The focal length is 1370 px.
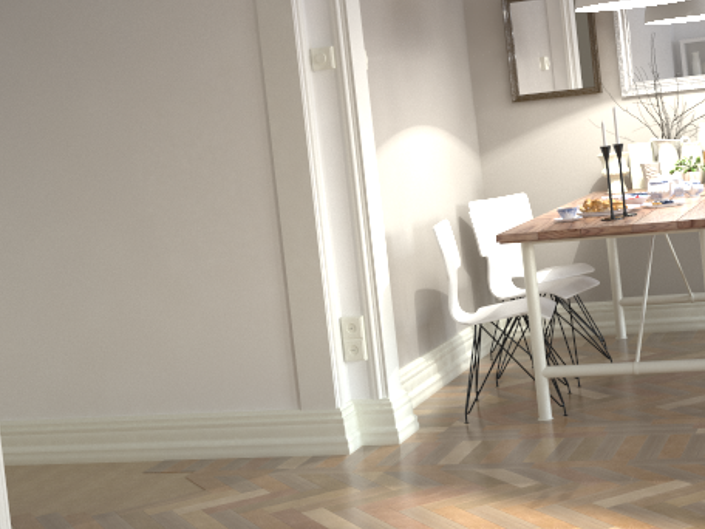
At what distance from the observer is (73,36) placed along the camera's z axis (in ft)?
17.8

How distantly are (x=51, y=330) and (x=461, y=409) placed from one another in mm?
1698

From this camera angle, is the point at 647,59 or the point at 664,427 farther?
the point at 647,59

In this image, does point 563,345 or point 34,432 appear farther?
point 563,345

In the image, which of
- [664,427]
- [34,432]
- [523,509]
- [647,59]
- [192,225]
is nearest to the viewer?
[523,509]

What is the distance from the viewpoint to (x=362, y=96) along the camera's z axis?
525 cm

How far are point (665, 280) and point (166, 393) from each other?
279 centimetres

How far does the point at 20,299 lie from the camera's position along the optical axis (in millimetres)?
5683

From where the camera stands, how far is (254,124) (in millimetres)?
5206

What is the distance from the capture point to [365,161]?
5.23 m

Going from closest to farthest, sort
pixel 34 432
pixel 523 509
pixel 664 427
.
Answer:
pixel 523 509 < pixel 664 427 < pixel 34 432

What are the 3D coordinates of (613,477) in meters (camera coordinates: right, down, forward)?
(0.84, 0.69, 4.45)

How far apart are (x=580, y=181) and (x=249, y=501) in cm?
305

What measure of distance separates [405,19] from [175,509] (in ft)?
8.58

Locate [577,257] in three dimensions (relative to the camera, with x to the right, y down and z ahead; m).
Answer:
(1.18, -0.04, 7.12)

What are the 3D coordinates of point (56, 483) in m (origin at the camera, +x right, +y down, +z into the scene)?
(-1.11, 0.82, 5.34)

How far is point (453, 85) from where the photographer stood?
6887mm

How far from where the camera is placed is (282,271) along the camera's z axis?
5.24 meters

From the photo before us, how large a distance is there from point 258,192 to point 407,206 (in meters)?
1.06

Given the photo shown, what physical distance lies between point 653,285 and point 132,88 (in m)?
3.01

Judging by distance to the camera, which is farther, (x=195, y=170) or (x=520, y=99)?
(x=520, y=99)

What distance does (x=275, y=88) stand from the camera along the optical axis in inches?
202

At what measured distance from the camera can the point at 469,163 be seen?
23.1 ft
